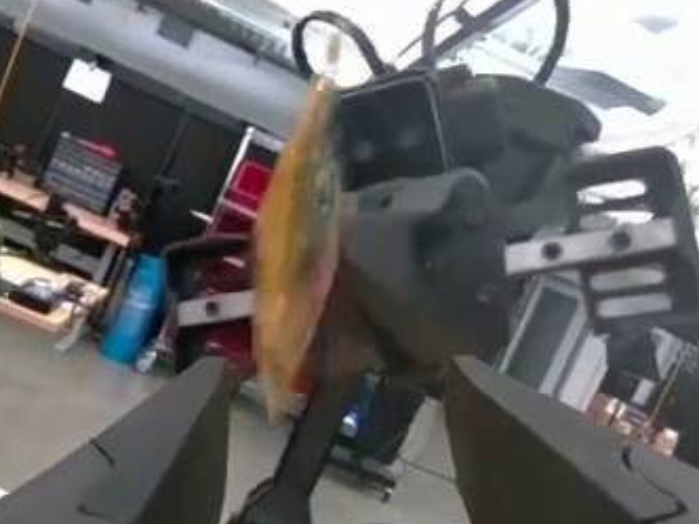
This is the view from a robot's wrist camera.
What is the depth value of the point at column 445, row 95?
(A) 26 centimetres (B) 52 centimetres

A

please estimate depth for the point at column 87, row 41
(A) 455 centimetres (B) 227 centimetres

A

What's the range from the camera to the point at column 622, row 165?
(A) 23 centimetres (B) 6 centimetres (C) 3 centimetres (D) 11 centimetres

A

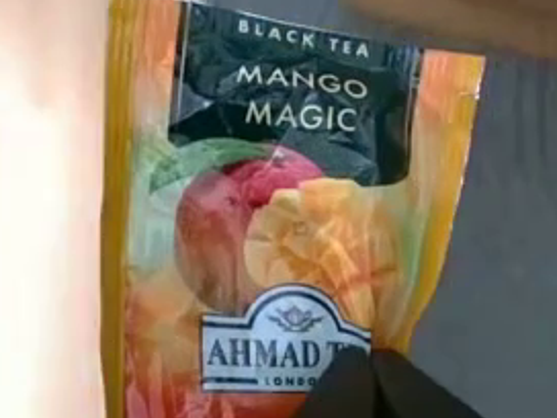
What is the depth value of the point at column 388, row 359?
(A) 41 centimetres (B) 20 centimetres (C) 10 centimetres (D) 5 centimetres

C

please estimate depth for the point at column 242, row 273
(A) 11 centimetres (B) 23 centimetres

A

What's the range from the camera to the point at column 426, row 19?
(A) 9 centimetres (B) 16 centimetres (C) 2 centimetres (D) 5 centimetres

B

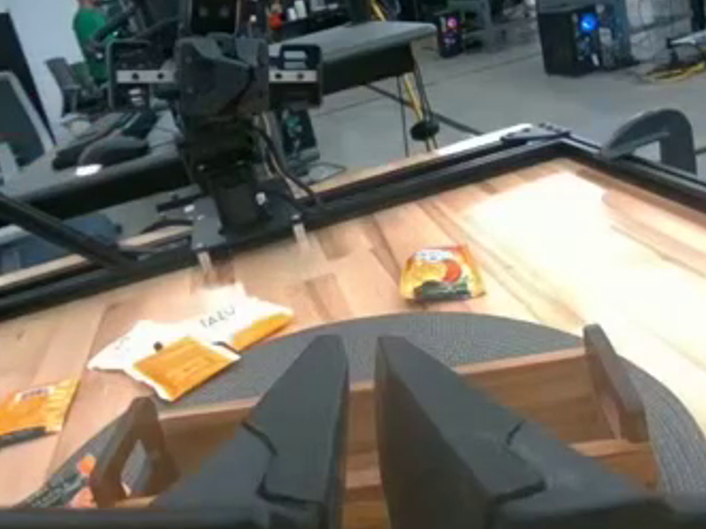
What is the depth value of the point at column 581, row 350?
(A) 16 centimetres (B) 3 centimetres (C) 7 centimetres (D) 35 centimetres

D

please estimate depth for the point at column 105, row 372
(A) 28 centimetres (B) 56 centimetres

B

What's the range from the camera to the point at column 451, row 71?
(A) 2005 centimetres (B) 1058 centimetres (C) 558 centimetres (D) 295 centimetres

C

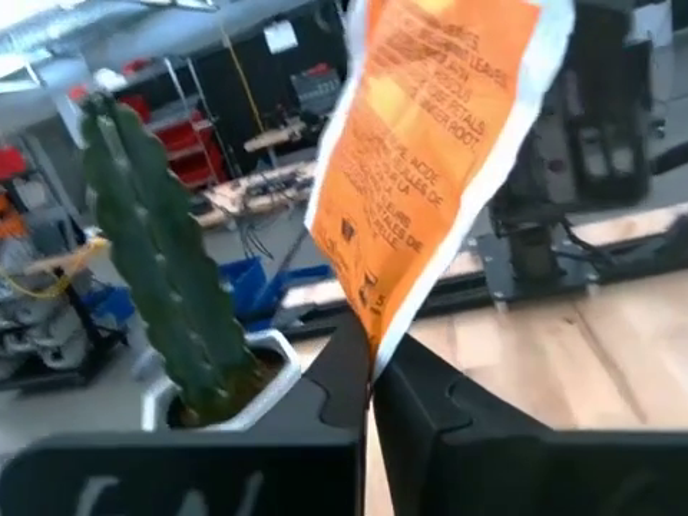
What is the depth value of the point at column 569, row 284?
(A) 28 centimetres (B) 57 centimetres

B

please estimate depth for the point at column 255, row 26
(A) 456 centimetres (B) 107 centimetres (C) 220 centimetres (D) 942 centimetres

A

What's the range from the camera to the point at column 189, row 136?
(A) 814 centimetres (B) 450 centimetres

B

